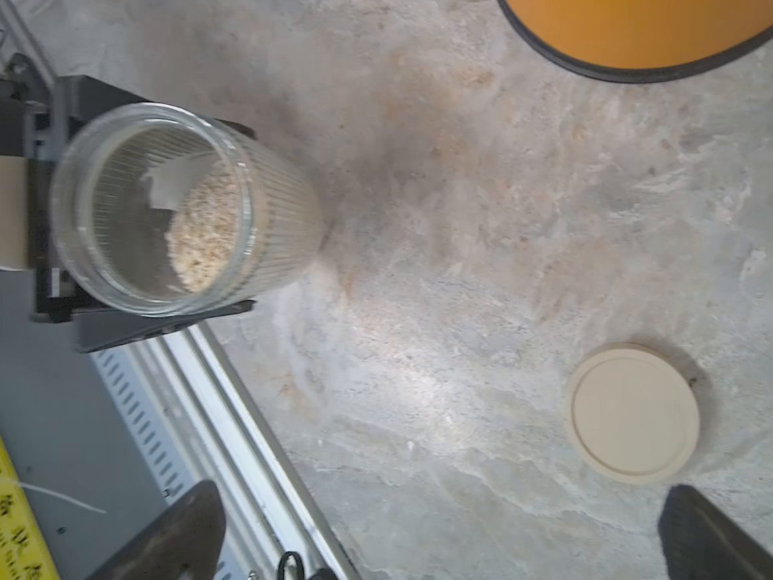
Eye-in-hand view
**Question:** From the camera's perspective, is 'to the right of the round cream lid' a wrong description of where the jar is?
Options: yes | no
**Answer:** yes

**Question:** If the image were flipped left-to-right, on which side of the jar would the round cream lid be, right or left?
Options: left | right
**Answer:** left

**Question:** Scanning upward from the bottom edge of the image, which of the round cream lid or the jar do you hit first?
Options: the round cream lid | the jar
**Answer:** the round cream lid

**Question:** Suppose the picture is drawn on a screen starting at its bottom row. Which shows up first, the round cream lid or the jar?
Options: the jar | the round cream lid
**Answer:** the round cream lid

